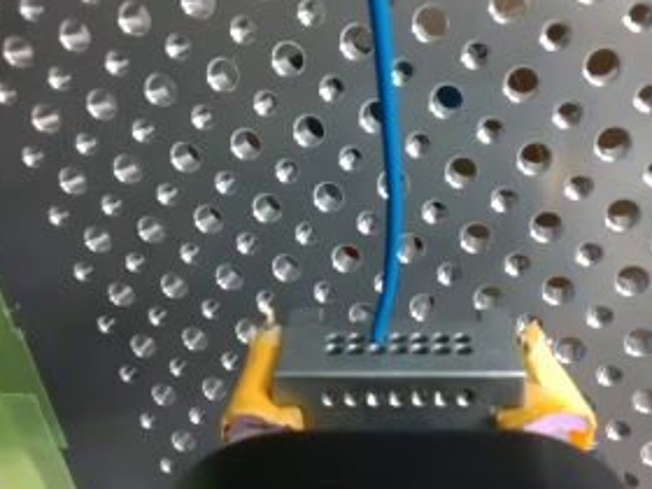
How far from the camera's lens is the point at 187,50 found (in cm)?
20.2

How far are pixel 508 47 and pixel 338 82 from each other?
47 millimetres

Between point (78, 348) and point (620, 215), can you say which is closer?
point (620, 215)

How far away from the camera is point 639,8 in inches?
6.60

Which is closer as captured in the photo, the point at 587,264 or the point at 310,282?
the point at 587,264

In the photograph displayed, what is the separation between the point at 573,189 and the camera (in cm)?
18.8

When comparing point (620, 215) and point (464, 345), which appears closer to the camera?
point (464, 345)

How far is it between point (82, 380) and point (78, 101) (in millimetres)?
102

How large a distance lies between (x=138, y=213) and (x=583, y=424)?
0.157m

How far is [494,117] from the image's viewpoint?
184mm

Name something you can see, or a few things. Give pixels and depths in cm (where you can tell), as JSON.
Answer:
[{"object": "grey connector", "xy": [404, 366], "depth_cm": 11.5}, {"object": "blue cable", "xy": [392, 147]}]

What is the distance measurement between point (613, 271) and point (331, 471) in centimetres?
13.9

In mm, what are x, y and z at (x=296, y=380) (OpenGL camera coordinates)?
(-5, -22, -116)

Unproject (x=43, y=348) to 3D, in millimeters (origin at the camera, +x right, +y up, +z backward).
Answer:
(-100, -37, -259)

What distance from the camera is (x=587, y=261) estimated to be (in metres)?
0.194

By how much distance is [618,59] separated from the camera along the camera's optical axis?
0.172 metres

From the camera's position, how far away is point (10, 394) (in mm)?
273

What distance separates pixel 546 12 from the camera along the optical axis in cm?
17.2
